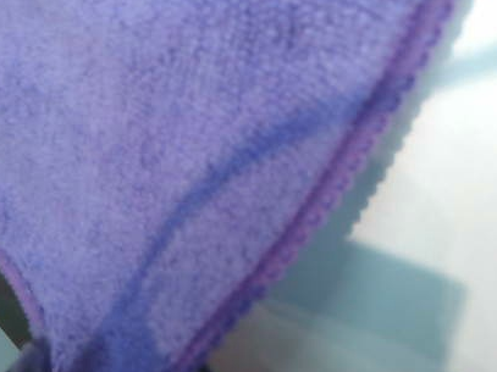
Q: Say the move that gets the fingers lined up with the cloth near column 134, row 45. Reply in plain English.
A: 0.1 in to the right and 1.6 in up, then it's aligned.
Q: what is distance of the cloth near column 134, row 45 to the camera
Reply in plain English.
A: About 4.1 in.
